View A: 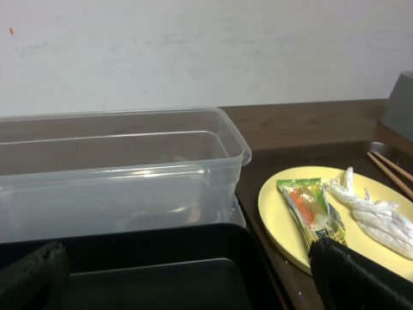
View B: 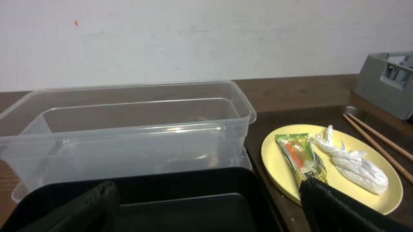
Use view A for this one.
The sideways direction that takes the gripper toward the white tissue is right.
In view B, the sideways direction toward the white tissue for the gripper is right.
